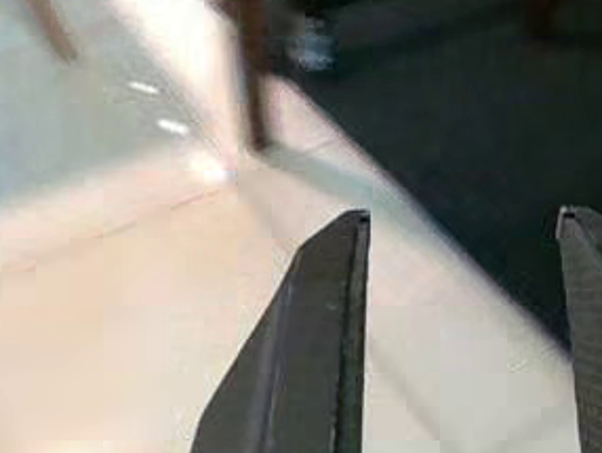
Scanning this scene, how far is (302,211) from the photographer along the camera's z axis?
47.35 inches

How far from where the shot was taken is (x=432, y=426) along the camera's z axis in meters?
0.948

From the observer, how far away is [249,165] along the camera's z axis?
1.281m

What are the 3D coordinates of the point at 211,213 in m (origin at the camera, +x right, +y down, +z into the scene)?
(-0.123, -0.020, 1.208)

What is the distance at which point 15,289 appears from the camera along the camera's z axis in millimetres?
1121

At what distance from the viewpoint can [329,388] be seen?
0.254 feet

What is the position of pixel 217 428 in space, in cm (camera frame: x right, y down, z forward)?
(-0.7, 1.7, 7.7)

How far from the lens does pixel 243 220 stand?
3.918ft

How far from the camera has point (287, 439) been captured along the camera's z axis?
73mm

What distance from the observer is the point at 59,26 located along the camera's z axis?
1.483 metres

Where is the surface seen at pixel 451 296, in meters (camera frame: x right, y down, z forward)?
(0.191, 0.086, 1.079)

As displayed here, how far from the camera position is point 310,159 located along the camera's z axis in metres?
1.287
